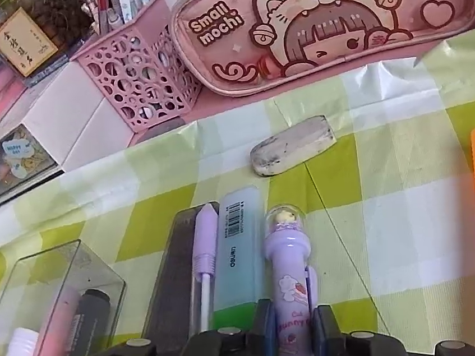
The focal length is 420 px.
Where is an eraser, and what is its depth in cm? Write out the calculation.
Location: (293, 152)
Endpoints: (251, 167), (331, 127)
Apparent span = √((331 − 251)² + (167 − 127)²) = 89 px
True span ≈ 5.2 cm
Distance = focal length × true span / apparent span = 420 × 5.2 / 89 = 24.5 cm
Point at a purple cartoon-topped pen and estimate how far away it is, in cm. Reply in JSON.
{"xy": [287, 253], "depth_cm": 17.6}
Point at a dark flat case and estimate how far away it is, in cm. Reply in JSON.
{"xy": [175, 275], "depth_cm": 21.8}
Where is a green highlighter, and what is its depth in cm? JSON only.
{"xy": [238, 258], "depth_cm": 19.2}
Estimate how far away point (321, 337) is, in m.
0.107
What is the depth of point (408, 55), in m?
0.265
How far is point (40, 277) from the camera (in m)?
0.286
